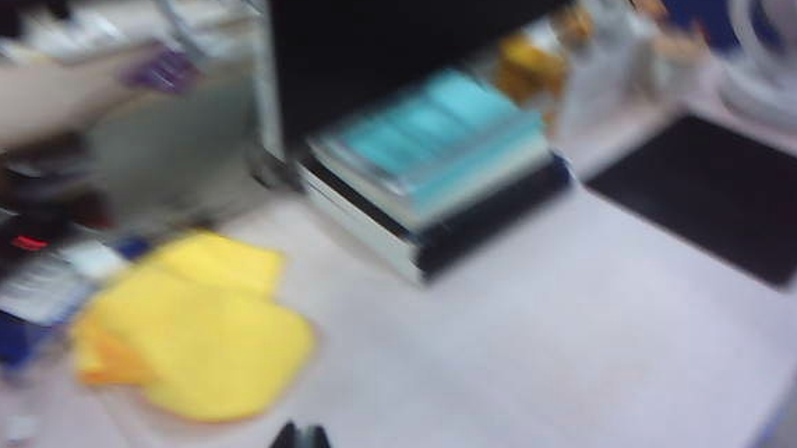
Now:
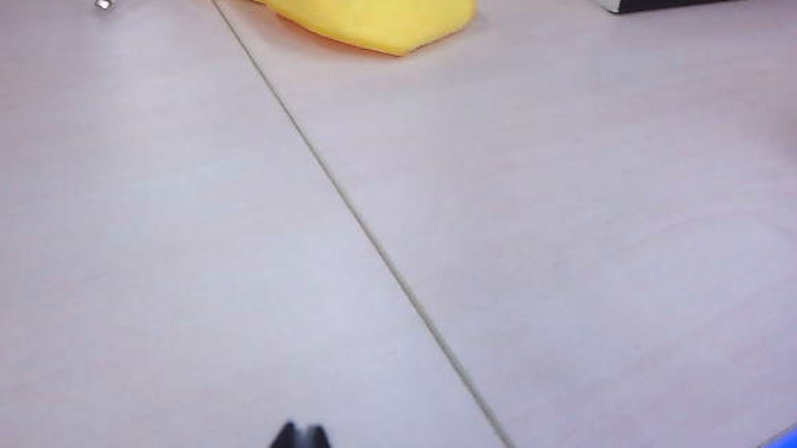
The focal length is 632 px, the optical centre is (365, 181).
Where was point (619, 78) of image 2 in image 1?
[427, 376]
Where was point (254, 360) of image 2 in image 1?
out of view
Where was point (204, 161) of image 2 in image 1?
out of view
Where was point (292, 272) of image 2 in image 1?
out of view
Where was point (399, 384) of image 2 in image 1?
out of view
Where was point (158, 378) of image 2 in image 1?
out of view
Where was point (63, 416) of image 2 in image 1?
out of view
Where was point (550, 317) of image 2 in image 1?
out of view
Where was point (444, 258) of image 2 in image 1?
out of view
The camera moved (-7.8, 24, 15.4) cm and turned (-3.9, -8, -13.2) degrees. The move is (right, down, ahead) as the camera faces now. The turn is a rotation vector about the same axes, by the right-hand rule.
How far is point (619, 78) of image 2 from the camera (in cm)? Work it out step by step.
In image 1: (427, 376)
Lens distortion: small
With the camera's turn undone = (427, 376) rotated by (3.9, 8, 13.2) degrees = (473, 352)
Disparity in y = 352 - 78 = 274 px
Pixels from centre = 352 - 181 = 171 px
Depth = (focal length × move down - pixels from centre × move ahead) / disparity = (632 × 24 - 171 × 15.4) / 274 = (15168 - 2633.4) / 274 = 12534.6 / 274 = 45.7 cm
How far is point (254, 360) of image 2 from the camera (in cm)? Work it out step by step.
In image 1: out of view, so can't triangulate
Estimated depth ≈ 24.9 cm
